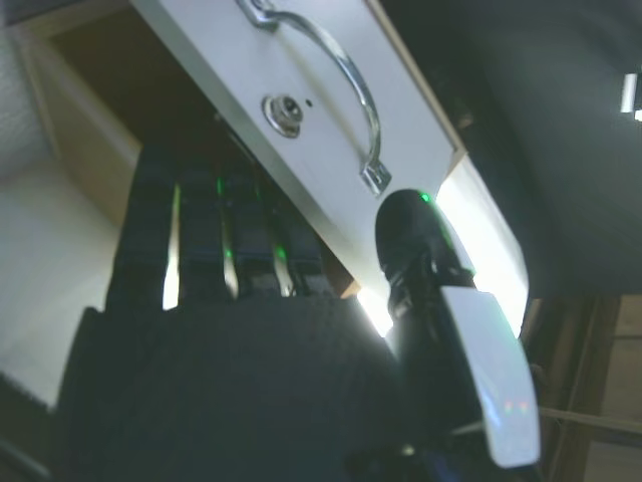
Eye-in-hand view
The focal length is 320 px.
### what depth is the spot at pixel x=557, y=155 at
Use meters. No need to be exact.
0.74 meters.

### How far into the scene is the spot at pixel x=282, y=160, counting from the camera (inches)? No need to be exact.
6 inches.

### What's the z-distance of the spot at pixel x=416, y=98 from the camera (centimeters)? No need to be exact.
33 centimeters.

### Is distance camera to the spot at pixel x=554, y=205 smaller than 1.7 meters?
Yep.

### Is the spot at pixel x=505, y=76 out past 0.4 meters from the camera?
Yep.

